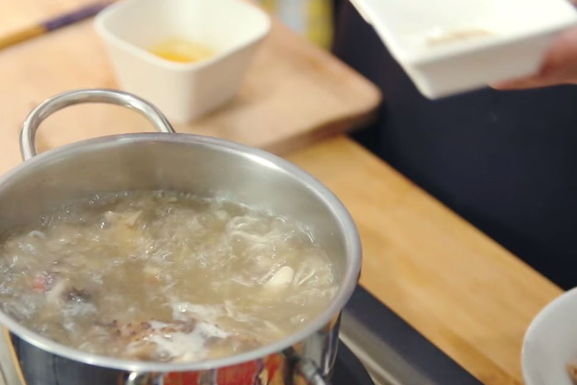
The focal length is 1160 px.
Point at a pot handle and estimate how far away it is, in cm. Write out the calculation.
Pixel: (86, 98)
Edge pixels: (22, 124), (155, 106)
Size in pixels = √((155 - 22)² + (124 - 106)²) = 134 px
Real size ≈ 8.0 cm
Distance = focal length · real size / size in pixels = 1160 · 8.0 / 134 = 69.3 cm
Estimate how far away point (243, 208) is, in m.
0.709
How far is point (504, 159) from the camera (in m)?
0.967
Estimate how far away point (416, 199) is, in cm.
88.9
